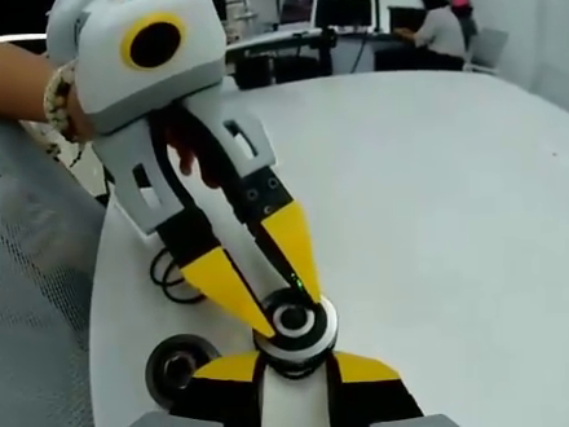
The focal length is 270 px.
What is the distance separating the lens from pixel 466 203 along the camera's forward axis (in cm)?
19.9

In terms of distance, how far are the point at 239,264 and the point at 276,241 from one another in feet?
0.21

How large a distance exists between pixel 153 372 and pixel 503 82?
3.815 feet

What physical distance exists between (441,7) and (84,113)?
7.220 feet

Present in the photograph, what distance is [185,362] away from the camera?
109mm

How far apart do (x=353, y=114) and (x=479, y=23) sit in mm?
2214

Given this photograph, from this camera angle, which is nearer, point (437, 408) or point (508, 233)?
point (437, 408)

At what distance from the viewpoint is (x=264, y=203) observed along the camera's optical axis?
4.93 inches

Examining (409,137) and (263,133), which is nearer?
(263,133)

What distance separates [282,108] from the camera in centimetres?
42.0

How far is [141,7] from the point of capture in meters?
0.07

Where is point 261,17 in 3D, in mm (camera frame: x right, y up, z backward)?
(-460, 3611, -4092)

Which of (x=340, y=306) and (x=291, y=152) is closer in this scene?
(x=340, y=306)

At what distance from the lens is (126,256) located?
7.68 inches

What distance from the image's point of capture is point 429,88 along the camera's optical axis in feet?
1.63

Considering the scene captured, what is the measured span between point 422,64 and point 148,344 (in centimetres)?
209.3

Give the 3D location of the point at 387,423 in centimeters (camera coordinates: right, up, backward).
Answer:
(2.5, -5.3, -5.1)

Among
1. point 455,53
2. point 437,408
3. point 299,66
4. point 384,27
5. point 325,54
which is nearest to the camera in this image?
point 437,408

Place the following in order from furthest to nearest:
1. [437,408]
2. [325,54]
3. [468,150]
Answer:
1. [325,54]
2. [468,150]
3. [437,408]

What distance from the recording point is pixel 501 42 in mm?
1191

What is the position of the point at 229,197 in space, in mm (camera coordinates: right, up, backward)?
(-28, 8, -137)

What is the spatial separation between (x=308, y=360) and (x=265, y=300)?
3.7 cm

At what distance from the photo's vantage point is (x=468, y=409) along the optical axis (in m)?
0.08
